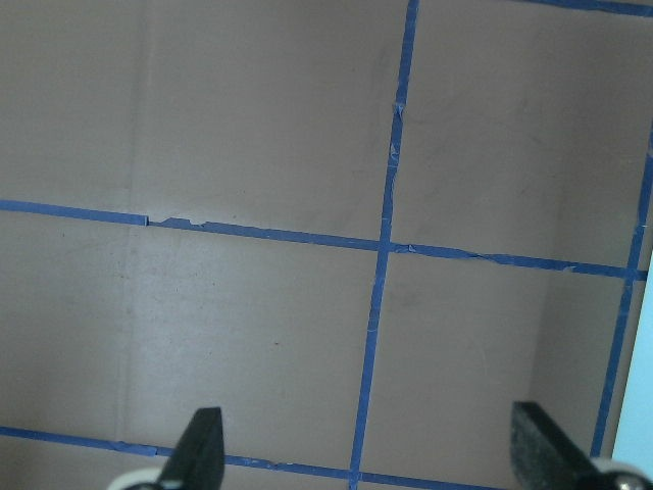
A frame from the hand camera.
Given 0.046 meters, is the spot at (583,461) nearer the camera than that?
No.
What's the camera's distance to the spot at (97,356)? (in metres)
From where the picture was taken, the spot at (97,356) is about 0.485 meters away.
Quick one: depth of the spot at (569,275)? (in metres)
The depth of the spot at (569,275) is 0.457 meters.
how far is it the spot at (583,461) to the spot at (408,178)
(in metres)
Between the spot at (583,461) and the spot at (408,178), the distance is 0.359 meters.
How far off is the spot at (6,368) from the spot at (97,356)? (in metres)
The real-world distance between the spot at (97,356) and the spot at (6,368) is approximately 0.099 meters.
